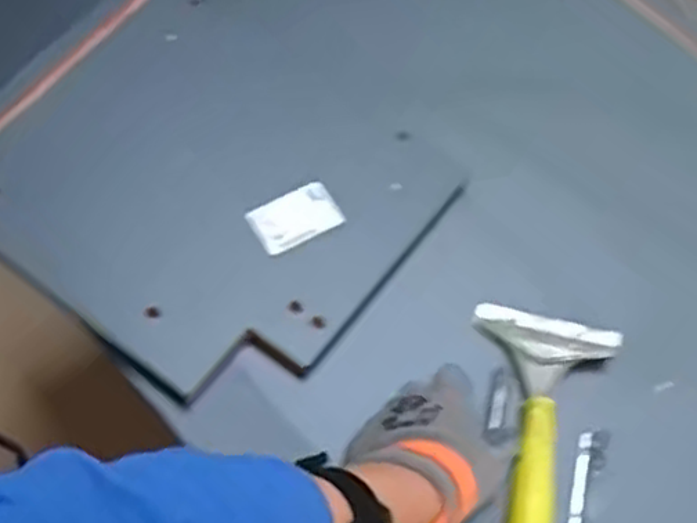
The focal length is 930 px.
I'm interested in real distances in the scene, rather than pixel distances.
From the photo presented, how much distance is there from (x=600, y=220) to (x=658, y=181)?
5.2cm

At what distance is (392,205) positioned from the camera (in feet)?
2.387

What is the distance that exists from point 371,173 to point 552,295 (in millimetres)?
168

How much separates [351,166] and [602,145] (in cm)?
19.0

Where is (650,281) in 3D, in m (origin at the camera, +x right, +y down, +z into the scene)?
(0.231, 0.018, 0.733)

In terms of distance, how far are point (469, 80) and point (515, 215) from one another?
0.118 meters

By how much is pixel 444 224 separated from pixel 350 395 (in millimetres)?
158

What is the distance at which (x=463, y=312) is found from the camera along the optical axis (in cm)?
70.7

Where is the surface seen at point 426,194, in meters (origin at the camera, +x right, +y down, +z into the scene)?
(0.059, -0.050, 0.734)

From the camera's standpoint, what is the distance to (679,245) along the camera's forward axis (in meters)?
0.735

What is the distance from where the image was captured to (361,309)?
0.687 meters

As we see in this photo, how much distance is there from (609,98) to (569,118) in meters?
0.032

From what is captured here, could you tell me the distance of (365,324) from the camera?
681 mm

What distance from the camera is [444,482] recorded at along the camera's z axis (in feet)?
1.615

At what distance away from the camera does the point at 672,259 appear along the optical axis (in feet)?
2.409

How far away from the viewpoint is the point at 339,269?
0.698 m

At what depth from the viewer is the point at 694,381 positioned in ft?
2.383

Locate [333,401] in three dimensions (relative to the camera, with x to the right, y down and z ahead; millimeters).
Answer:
(-10, 101, 655)
